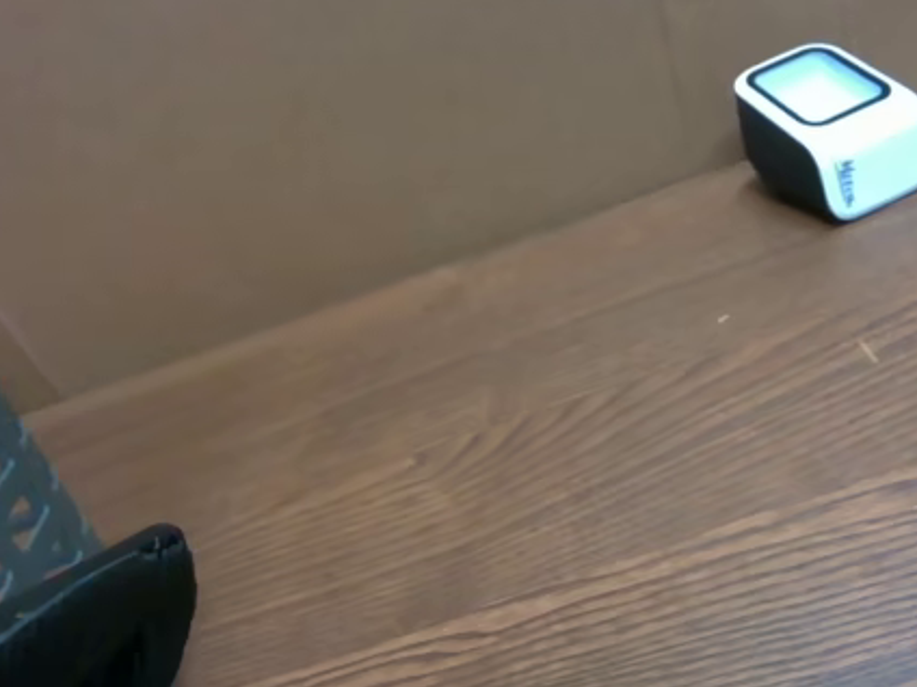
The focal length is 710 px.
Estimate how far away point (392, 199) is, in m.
0.63
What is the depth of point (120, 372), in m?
0.69
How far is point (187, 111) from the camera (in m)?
0.58
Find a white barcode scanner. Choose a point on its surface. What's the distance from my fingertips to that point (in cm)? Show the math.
Where the fingertips would meet: at (543, 565), depth: about 9.5 cm
White barcode scanner: at (838, 130), depth: about 45.9 cm
Forward = object depth - fingertip depth = 45.9 - 9.5 = 36.4 cm
Right of the fingertips: about 19.0 cm
Down from the fingertips: about -15.6 cm
Distance = sqrt(forward^2 + right^2 + down^2) = sqrt(36.4^2 + 19.0^2 + (-15.6)^2) = 43.9 cm
